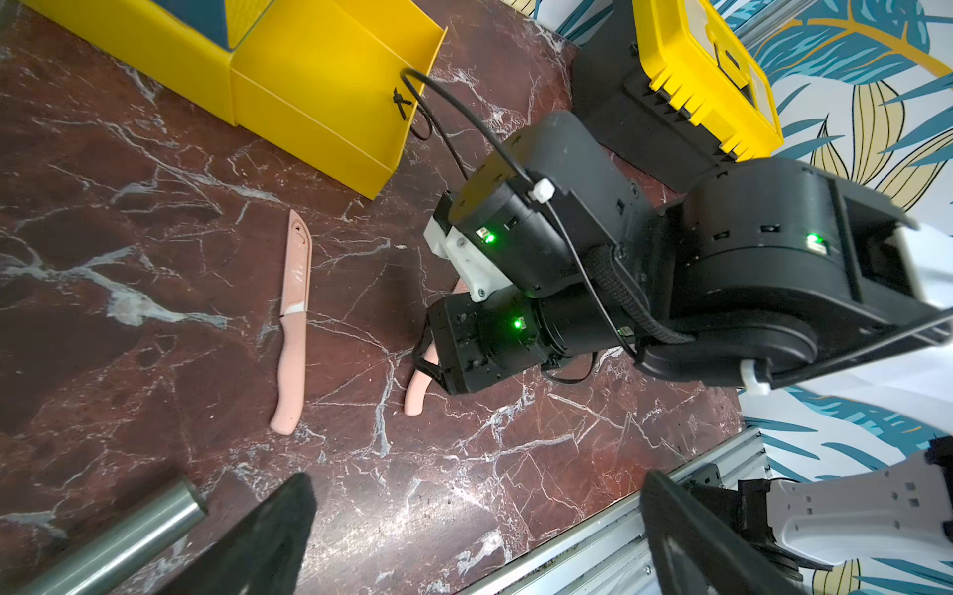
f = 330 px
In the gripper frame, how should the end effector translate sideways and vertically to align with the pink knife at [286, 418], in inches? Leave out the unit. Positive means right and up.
(-5.6, -4.0)
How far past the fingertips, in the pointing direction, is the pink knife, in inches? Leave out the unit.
4.8
